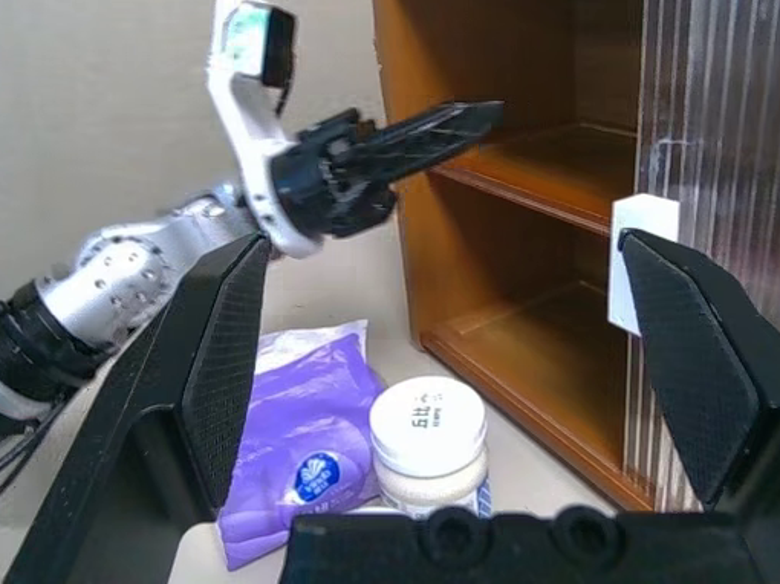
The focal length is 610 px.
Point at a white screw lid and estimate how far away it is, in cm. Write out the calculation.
Pixel: (430, 416)
Edges: (370, 427), (485, 427)
Apparent size = 485 − 370 = 115 px
Real size ≈ 5.0 cm
Depth = focal length × real size / apparent size = 610 × 5.0 / 115 = 26.5 cm
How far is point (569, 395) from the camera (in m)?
0.372
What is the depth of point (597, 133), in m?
0.448
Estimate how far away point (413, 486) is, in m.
0.256
